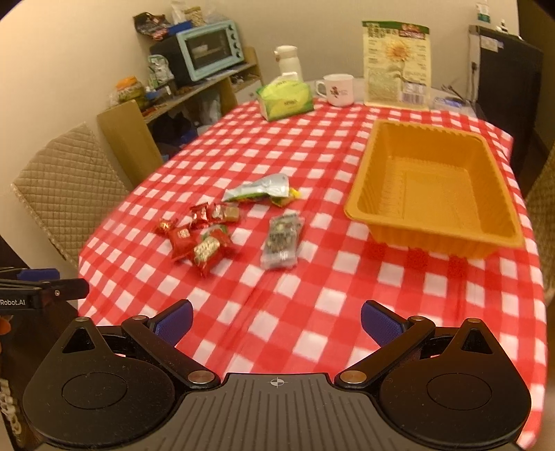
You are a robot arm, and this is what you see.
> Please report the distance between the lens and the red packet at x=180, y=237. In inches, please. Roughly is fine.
15 in
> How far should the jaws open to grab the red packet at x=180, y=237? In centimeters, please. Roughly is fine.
4 cm
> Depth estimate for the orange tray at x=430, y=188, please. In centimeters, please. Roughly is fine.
36 cm
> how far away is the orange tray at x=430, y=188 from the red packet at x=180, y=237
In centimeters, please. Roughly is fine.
40 cm
